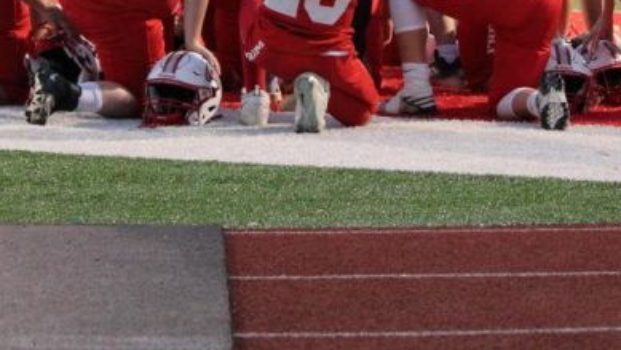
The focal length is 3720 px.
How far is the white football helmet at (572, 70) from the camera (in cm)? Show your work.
Endpoints: (552, 43), (590, 103)
Actual size: about 30.0 cm
Size in the image = sqrt((590 - 552)^2 + (103 - 43)^2) = 71 px
Depth = focal length * actual size / size in the image = 3720 * 30.0 / 71 = 1571.8 cm
